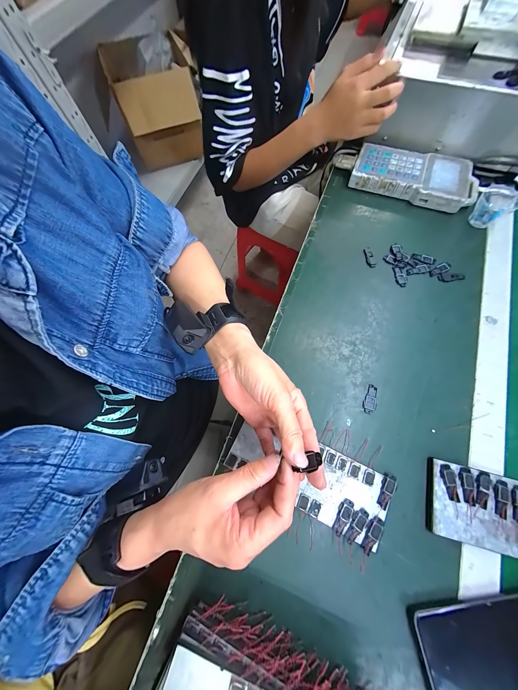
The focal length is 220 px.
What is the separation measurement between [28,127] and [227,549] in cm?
33.6

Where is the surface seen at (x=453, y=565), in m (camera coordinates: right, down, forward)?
(0.218, 0.248, 0.251)

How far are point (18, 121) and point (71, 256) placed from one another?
87mm

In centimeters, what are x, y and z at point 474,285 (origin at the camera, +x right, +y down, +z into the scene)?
(35.4, -9.7, 36.7)

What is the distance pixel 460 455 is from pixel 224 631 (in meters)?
0.327

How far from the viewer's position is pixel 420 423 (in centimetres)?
30.2

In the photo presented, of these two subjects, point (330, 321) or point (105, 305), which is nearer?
point (105, 305)

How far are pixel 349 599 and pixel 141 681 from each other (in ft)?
0.770

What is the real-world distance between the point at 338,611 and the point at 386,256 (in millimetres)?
486

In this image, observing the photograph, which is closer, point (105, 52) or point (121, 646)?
point (121, 646)

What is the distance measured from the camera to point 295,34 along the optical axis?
42.9cm

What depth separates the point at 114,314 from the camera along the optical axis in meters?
0.204

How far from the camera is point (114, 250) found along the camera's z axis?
0.201 meters

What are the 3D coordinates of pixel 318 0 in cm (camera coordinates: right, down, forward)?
(11.4, -65.9, 42.7)

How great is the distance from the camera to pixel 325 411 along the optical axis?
31.4 centimetres

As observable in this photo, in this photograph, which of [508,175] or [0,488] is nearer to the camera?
[0,488]

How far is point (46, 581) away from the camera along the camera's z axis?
0.185 m

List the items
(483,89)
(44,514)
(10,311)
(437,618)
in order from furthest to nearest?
(483,89) → (437,618) → (44,514) → (10,311)

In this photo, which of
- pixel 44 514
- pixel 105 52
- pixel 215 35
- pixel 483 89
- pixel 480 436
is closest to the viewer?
pixel 44 514

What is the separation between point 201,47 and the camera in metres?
0.415

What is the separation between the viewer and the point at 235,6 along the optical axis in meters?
0.354

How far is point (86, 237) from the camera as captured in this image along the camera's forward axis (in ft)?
0.603

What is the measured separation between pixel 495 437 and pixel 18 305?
498 mm
